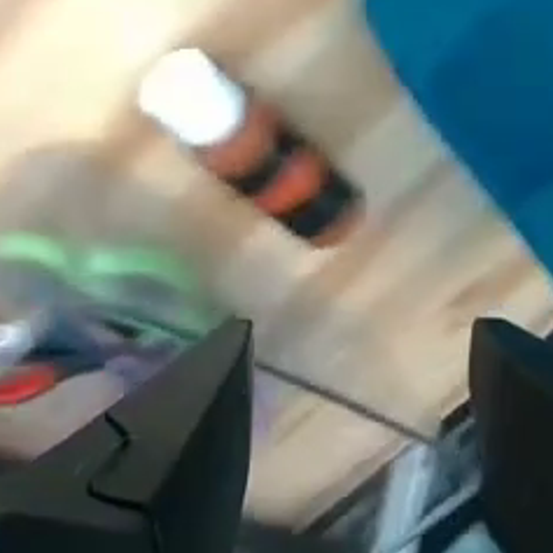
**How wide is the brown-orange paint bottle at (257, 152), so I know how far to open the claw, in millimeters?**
approx. 30 mm

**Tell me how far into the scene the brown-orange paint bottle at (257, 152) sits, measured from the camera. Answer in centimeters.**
approx. 26.8 cm

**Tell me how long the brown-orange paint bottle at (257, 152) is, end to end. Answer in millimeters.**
approx. 100 mm

